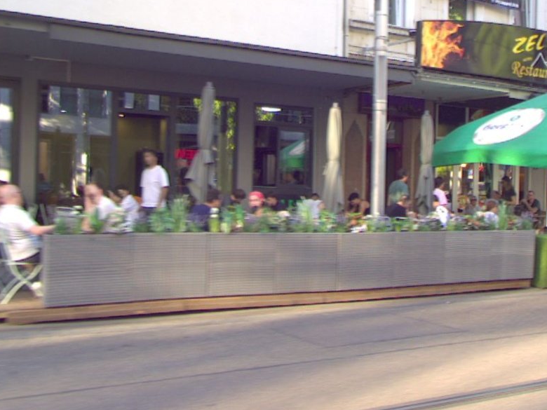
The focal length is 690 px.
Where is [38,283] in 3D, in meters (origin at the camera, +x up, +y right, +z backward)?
(-0.83, -2.60, -7.66)

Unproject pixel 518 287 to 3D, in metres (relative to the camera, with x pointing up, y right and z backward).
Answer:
(-1.22, 3.76, -10.63)

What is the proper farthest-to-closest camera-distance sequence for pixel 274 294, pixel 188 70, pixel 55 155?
pixel 55 155 > pixel 188 70 > pixel 274 294

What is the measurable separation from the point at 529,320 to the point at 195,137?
15.3ft

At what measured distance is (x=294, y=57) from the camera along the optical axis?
12316 mm

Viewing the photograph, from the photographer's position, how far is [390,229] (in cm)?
980

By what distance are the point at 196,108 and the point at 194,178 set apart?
0.90 m

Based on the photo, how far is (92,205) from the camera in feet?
26.5

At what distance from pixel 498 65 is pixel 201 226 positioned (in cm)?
916

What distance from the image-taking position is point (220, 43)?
11.6m

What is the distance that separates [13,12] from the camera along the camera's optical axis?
9979mm

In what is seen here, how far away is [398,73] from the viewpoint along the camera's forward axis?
13495 millimetres

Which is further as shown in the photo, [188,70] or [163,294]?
[188,70]

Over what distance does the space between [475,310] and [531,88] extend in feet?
27.8

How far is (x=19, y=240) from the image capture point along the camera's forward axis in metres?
7.65

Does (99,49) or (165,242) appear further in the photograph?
(99,49)

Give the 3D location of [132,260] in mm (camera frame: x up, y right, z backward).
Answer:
(-604, -1606, -7916)

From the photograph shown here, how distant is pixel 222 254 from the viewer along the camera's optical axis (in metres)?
8.49

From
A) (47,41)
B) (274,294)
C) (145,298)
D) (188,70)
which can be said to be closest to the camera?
(145,298)

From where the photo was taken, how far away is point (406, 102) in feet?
54.0

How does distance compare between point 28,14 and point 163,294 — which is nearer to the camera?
point 163,294

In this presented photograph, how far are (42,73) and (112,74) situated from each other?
4.26ft

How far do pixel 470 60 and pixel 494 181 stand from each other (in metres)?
5.22
